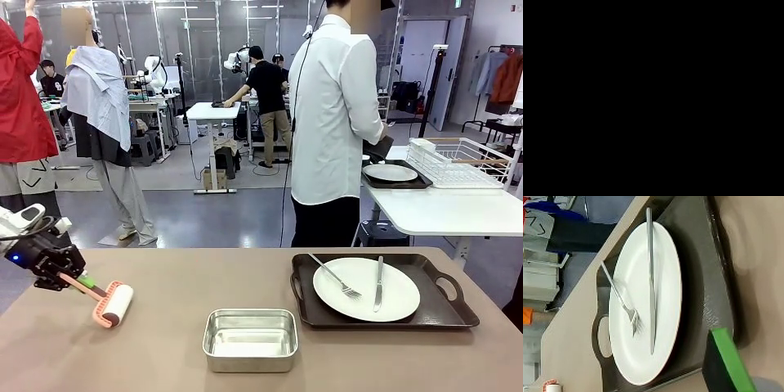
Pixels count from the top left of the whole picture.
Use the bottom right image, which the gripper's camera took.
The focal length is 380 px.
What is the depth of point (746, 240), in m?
0.41
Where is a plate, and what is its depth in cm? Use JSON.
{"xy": [642, 297], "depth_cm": 60.9}
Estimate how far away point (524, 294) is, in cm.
481.1
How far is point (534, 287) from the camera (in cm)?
468.3
